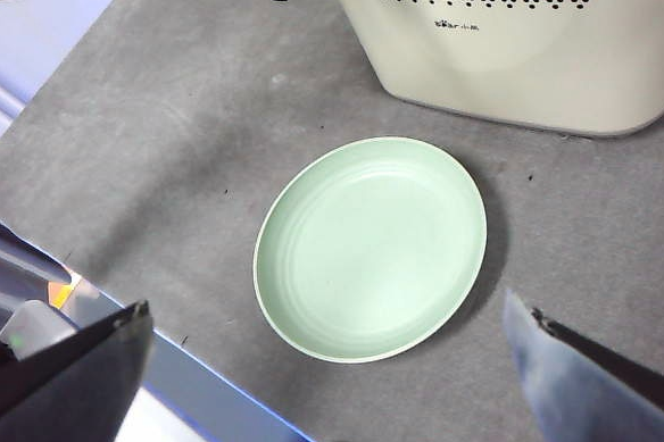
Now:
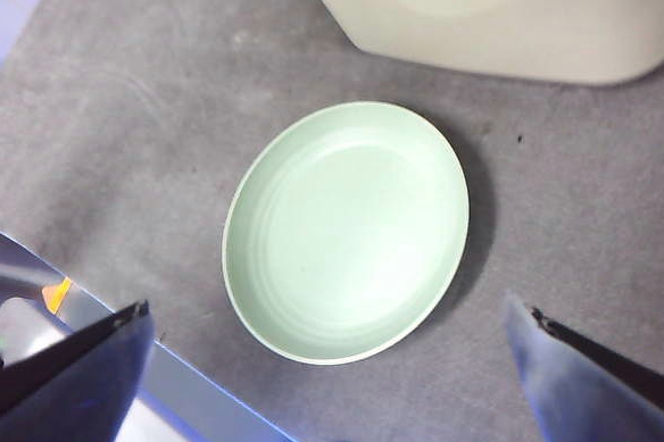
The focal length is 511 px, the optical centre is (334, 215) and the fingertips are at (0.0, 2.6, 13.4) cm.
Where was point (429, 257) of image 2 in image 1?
[447, 274]
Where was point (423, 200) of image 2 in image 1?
[443, 225]
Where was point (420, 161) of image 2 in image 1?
[441, 191]
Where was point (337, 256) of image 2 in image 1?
[361, 271]
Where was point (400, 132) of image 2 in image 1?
[426, 165]
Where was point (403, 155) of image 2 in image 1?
[427, 185]
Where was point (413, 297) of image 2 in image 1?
[431, 308]
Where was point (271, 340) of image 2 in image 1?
[297, 341]
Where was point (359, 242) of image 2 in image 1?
[382, 259]
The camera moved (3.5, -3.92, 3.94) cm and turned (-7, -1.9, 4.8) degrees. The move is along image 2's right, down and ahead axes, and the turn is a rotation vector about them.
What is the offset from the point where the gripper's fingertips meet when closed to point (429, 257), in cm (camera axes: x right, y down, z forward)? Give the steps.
Same point in image 1: (447, 274)
Lens distortion: small
With the camera's turn undone = (447, 274) rotated by (7, 1.9, -4.8) degrees = (466, 201)
Disparity in y = 201 - 257 = -56 px
Pixels from centre = 201 - 215 = -14 px
Depth = (focal length * move down - pixels from centre * move ahead) / disparity = (511 * (-3.92) - (-14) * 3.94) / (-56) = (-2003.12 - (-55.16)) / (-56) = -1947.96 / (-56) = 34.8 cm
Right of the camera = (x - centre x) * depth / focal length = (429 - 334) * 34.8 / 511 = 6.5 cm
Down from the camera = (y - centre y) * depth / focal length = (257 - 215) * 34.8 / 511 = 2.9 cm
Offset = (right, down, depth) - fingertips = (6.5, 2.9, 34.8) - (0.0, 2.6, 13.4) = (6.5, 0.3, 21.4) cm
Would closing now pinch that exact spot? no
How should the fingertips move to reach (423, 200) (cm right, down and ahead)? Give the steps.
Same point in image 1: (443, 225)
Lens distortion: small
With the camera's turn undone = (443, 225) rotated by (7, 1.9, -4.8) degrees = (459, 152)
Disparity in y = 152 - 200 = -48 px
Pixels from centre = 152 - 215 = -63 px
Depth = (focal length * move down - pixels from centre * move ahead) / disparity = (511 * (-3.92) - (-63) * 3.94) / (-48) = (-2003.12 - (-248.22)) / (-48) = -1754.9 / (-48) = 36.6 cm
Right of the camera = (x - centre x) * depth / focal length = (423 - 334) * 36.6 / 511 = 6.4 cm
Down from the camera = (y - centre y) * depth / focal length = (200 - 215) * 36.6 / 511 = -1.1 cm
Offset = (right, down, depth) - fingertips = (6.4, -1.1, 36.6) - (0.0, 2.6, 13.4) = (6.4, -3.7, 23.2) cm
Would closing now pinch that exact spot? no
